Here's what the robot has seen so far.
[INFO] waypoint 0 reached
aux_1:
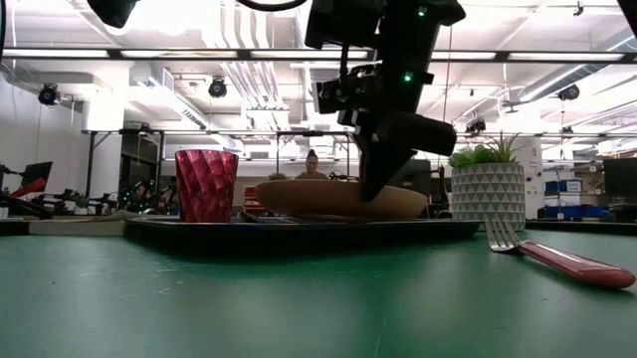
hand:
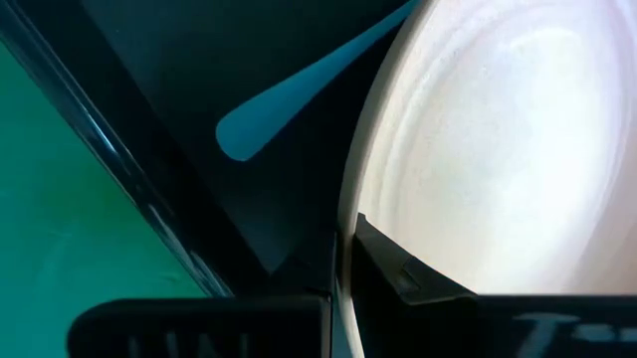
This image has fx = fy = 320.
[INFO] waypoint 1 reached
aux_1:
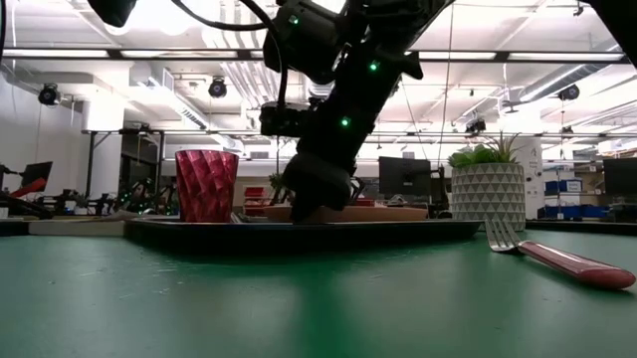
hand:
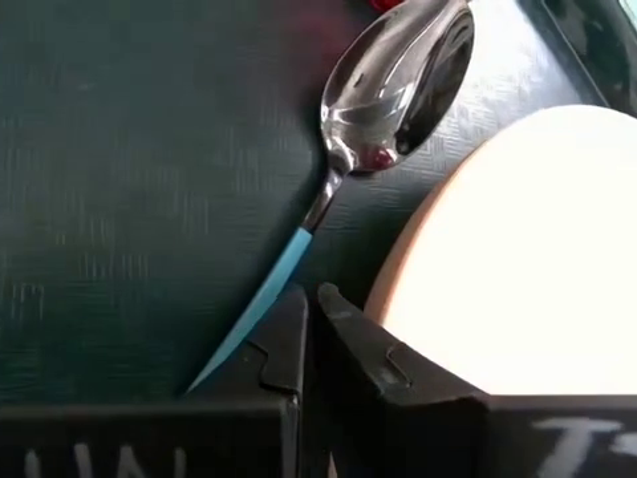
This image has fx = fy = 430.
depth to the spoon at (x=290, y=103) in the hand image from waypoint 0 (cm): 14.1
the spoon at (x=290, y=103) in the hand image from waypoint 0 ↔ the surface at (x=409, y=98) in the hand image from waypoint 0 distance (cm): 5.4
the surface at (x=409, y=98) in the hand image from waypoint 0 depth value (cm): 10.9
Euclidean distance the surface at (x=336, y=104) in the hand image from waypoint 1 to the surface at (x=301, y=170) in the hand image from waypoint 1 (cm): 2.5
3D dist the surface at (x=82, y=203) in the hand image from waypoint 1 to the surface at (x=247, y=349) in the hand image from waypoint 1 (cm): 6.7
